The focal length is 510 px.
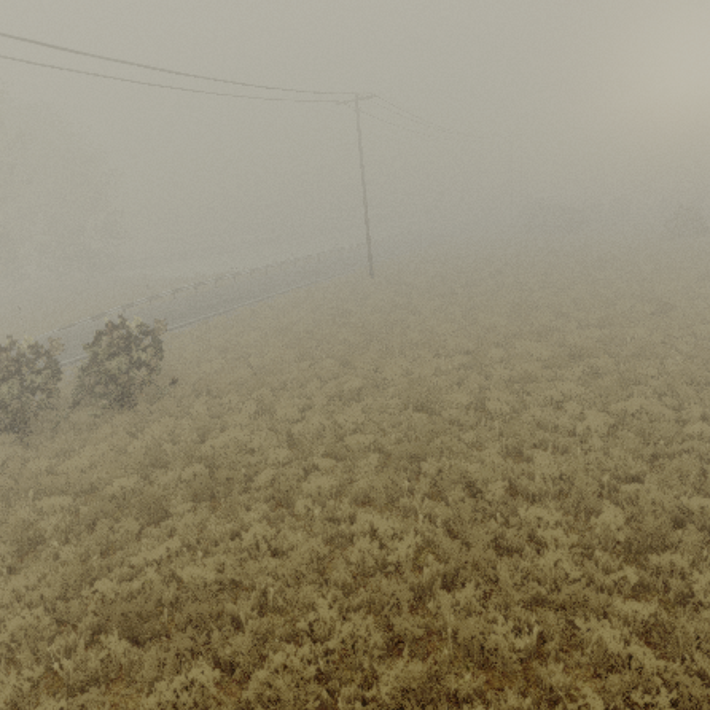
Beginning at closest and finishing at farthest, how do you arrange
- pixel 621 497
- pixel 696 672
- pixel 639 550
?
pixel 696 672
pixel 639 550
pixel 621 497

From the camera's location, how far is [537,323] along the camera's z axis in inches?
755

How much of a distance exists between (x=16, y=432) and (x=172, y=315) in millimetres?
15397

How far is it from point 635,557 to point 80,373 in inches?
599

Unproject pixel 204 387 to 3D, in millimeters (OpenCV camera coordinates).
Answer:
(-4725, 964, 16460)

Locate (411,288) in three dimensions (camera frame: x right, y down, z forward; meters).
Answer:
(3.34, -3.93, 29.39)

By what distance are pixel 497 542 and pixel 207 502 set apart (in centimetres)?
557

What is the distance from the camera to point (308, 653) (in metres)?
6.39

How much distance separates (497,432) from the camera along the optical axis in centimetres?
1155

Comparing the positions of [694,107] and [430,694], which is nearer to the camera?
[430,694]

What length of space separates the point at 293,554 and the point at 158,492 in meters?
3.75

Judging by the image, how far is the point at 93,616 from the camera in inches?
315

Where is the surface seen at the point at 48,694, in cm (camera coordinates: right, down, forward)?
(-386, 426, 705)

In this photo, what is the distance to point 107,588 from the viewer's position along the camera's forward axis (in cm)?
814

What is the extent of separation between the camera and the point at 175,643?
6.70 meters

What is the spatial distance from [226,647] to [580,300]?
66.2 ft

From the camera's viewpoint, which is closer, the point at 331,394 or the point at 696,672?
the point at 696,672

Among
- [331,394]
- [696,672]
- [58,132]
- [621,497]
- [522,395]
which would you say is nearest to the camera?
[696,672]

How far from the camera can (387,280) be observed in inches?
1292

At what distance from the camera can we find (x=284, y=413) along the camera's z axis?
526 inches

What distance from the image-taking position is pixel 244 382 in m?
16.8

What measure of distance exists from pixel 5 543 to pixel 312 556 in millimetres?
5981

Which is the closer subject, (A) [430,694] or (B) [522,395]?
(A) [430,694]
